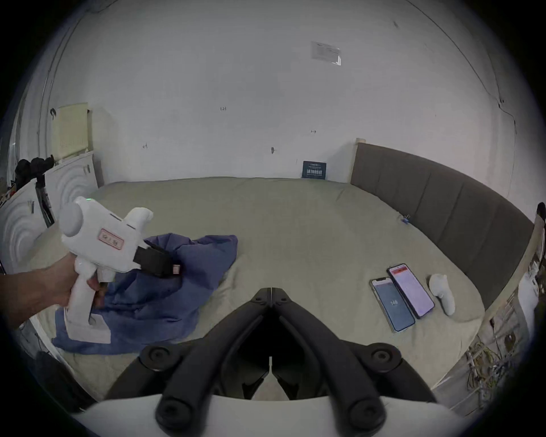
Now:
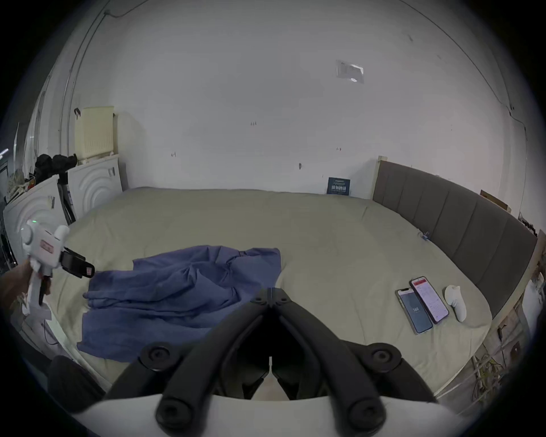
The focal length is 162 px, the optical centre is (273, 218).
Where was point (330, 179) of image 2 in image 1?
[305, 163]
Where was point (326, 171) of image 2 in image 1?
[301, 155]
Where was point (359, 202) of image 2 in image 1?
[334, 186]
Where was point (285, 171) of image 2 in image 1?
[258, 156]
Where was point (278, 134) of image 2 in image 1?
[249, 118]
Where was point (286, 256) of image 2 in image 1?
[245, 244]
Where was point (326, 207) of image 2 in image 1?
[298, 192]
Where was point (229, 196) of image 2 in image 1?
[199, 185]
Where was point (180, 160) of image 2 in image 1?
[152, 152]
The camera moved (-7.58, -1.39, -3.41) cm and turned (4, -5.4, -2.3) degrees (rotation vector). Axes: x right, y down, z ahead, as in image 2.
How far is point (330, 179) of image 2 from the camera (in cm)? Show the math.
Same point in image 1: (305, 163)
Lens distortion: small
With the camera's turn undone = (305, 163) rotated by (-4, 5.4, 2.3) degrees = (322, 176)
Disparity in x = 322 − 330 = -8 px, too small to triangulate
Depth by eye ≈ 112.2 cm
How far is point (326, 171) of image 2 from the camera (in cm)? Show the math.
Same point in image 1: (301, 155)
Lens distortion: small
With the camera's turn undone = (301, 155) rotated by (-4, 5.4, 2.3) degrees = (318, 168)
Disparity in x = 318 − 326 = -8 px, too small to triangulate
Depth by eye ≈ 110.0 cm
